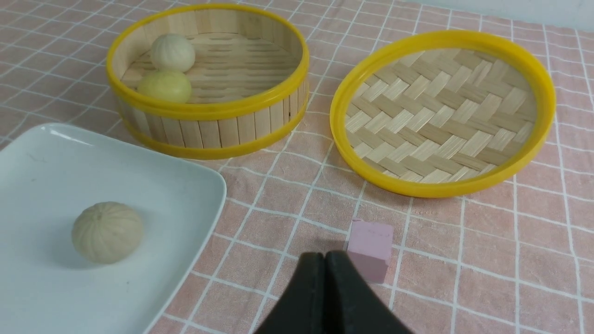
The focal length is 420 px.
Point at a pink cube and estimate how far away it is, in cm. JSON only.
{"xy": [372, 234], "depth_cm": 34.0}
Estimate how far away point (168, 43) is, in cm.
48.5
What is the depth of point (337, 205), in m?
0.404
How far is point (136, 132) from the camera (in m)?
0.455
